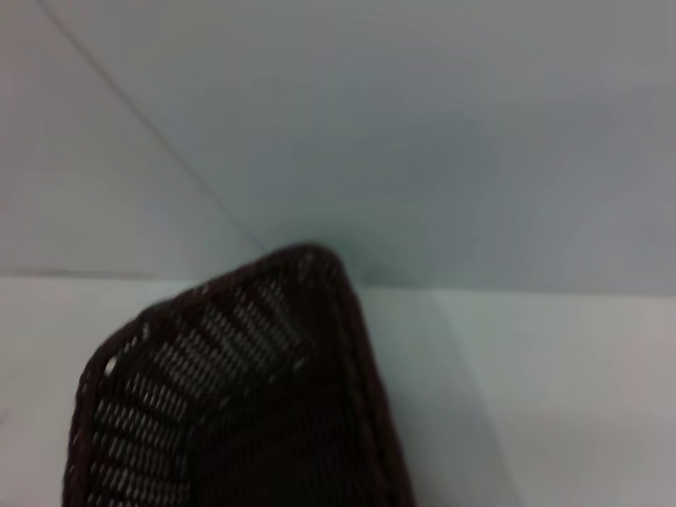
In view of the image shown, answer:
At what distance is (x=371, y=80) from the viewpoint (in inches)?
13.27

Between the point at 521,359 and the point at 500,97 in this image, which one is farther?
the point at 521,359

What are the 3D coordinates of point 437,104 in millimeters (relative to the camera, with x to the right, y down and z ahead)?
(49, -80, 339)

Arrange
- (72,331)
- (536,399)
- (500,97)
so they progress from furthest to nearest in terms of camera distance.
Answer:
(72,331), (536,399), (500,97)

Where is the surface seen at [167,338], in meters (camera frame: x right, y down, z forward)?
(-0.131, 0.062, 0.474)

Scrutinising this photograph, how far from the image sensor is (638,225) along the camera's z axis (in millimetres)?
382

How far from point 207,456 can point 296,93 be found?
29.4 cm

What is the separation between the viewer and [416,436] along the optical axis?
1.468 ft

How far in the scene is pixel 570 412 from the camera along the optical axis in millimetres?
419

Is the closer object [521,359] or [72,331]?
[521,359]

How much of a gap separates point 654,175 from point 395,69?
150mm

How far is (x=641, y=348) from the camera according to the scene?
0.43 m

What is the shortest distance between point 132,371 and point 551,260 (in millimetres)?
310

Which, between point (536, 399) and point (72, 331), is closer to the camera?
point (536, 399)

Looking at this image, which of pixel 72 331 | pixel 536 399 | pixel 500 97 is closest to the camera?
pixel 500 97

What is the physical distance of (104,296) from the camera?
68.3 cm

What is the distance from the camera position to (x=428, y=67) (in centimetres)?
32.0

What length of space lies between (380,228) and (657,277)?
0.18m

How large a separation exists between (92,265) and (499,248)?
17.13 inches

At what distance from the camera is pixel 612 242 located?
1.319 feet

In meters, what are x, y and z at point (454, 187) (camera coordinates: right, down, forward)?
(0.067, -0.042, 0.394)

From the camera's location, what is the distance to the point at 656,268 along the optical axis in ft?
1.36

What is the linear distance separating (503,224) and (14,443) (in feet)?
1.59
